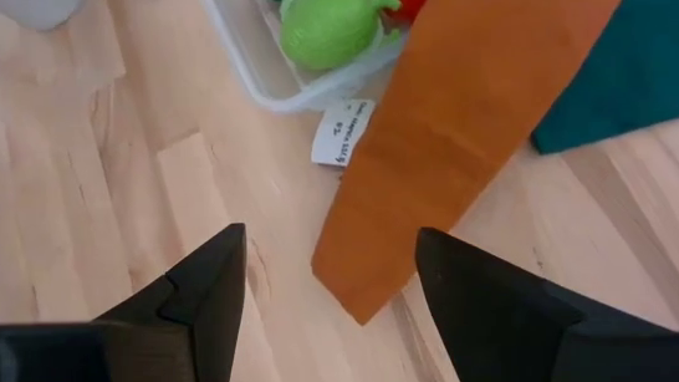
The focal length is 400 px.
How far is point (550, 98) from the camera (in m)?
0.195
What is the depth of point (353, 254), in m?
0.235
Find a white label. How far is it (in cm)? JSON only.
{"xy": [345, 132], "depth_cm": 26.3}
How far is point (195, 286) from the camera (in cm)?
7.0
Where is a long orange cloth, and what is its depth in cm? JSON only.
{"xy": [478, 110], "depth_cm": 19.9}
